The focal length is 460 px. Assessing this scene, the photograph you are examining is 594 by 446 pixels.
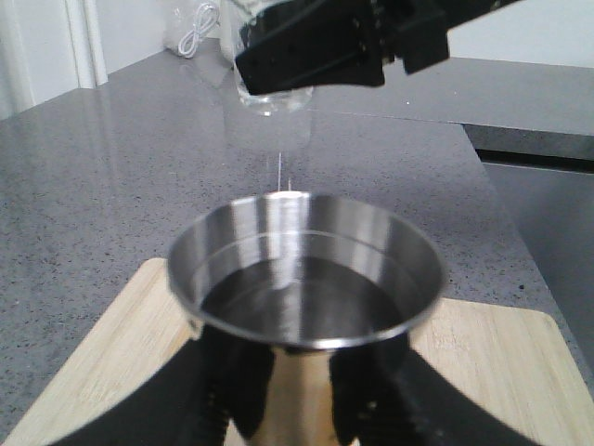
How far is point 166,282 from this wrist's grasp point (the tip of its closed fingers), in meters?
0.210

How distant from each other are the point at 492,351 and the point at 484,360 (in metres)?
0.010

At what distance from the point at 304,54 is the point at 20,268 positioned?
266 millimetres

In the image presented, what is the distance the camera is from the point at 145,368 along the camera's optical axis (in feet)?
0.799

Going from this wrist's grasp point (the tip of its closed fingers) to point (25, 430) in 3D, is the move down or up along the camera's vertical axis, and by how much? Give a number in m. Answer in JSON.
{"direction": "down", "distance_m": 0.069}

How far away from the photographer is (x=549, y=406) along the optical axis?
236 millimetres

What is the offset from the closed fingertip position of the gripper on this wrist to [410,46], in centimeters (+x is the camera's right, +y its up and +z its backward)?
(5.0, 10.2, -8.7)

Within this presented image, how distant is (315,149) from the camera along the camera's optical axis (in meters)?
0.592

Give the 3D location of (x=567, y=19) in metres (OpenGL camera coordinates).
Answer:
(0.686, 0.471, -1.173)

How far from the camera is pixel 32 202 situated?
0.428 m

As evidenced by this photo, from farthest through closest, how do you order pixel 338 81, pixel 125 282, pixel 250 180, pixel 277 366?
1. pixel 250 180
2. pixel 125 282
3. pixel 338 81
4. pixel 277 366

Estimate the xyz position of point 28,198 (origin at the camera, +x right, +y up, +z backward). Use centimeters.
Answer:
(-25.2, 0.6, -43.3)

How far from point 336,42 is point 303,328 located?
0.166 m

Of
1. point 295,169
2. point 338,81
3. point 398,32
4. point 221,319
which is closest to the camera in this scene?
point 221,319

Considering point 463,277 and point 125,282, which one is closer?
point 125,282

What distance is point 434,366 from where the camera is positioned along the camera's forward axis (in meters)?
0.084

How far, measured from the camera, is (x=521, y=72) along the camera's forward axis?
1.114m

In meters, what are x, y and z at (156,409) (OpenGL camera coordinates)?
(-0.021, -0.030, -0.069)

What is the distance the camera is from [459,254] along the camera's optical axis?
39.1cm

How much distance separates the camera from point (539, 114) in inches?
31.44

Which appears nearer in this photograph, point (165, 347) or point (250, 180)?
point (165, 347)

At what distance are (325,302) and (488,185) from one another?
470mm

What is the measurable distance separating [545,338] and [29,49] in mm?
715

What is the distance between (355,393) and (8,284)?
0.330 metres

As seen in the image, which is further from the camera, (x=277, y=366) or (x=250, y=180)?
(x=250, y=180)

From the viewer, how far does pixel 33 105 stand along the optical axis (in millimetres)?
677

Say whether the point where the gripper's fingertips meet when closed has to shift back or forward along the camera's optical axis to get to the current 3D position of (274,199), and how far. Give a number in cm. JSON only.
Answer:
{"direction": "back", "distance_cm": 1.9}
